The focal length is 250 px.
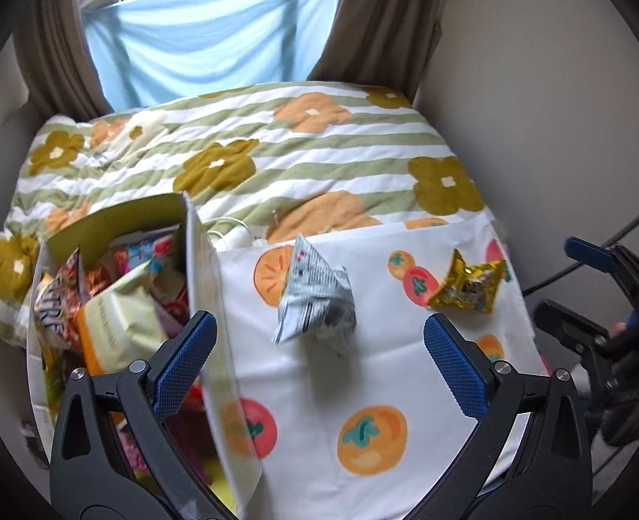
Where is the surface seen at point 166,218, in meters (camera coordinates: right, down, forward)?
(-0.164, -0.042, 0.231)

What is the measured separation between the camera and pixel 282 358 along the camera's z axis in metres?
0.277

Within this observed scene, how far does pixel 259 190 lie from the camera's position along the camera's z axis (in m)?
0.618

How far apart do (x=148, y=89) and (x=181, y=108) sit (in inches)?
19.88

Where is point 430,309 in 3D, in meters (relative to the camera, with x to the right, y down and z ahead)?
(0.156, 0.071, 0.324)

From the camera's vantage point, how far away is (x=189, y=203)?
0.704 feet

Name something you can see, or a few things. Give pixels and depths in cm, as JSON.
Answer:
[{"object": "full cardboard snack box", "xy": [199, 255], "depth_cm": 21.9}, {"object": "crumpled silver foil snack packet", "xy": [317, 300], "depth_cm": 23.2}]

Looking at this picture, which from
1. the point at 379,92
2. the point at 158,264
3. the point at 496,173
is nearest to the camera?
the point at 158,264

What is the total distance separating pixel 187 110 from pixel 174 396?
1.061 meters

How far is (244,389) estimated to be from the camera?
0.255 m

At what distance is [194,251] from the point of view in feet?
0.657

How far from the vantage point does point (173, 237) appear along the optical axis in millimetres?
232

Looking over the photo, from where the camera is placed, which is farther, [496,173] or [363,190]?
[496,173]

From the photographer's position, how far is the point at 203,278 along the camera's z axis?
22.0 cm

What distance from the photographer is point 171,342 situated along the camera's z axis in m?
0.081

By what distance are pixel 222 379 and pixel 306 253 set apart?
15.1cm

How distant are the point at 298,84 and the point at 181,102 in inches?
19.89

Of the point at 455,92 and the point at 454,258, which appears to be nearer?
the point at 454,258
